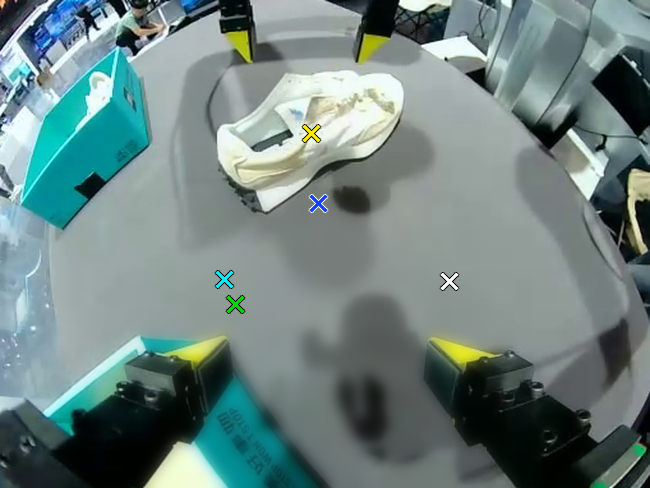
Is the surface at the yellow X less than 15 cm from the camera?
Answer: no
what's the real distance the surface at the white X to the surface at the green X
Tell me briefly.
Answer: 26.1 cm
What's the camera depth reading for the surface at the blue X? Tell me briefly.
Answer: Looks like 34.6 cm.
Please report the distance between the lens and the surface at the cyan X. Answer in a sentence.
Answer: I'd say 32.4 cm.
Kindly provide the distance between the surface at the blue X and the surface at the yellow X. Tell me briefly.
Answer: About 9.4 cm, straight-line.
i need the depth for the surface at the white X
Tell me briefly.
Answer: Looks like 29.8 cm.
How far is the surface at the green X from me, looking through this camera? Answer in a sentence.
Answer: Its depth is about 31.2 cm.
